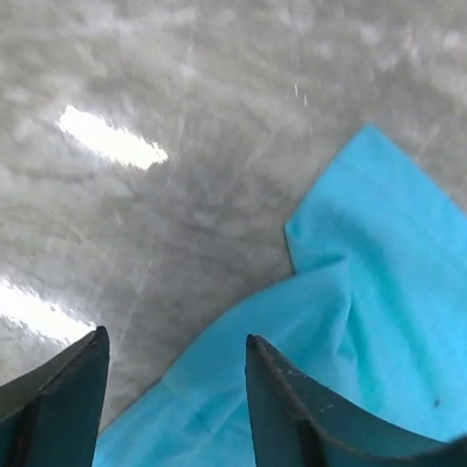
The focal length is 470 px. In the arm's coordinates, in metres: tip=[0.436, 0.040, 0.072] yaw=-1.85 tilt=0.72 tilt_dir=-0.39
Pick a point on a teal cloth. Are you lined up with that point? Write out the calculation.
Teal cloth: at (405, 309)
Where the gripper would land if lowered straight down: (169, 305)
Gap right in the image ~ 0.108 m
Gap up in the image ~ -0.001 m
Image right, in the arm's axes = (cos(yaw), sin(yaw)) = (cos(-1.85), sin(-1.85)) = (-0.276, -0.961)
Image up, in the arm's axes = (-sin(yaw), cos(yaw)) = (0.961, -0.276)
Move = gap right * image right + gap up * image up = 0.108 * (-0.276, -0.961) + (-0.001) * (0.961, -0.276) = (-0.031, -0.104) m
New position = tip + move = (0.436, 0.040) + (-0.031, -0.104) = (0.405, -0.064) m
Distance to move = sqrt((-0.031)**2 + (-0.104)**2) = 0.109 m
Lined up (within 0.02 m)? 0.109 >= 0.02, so no
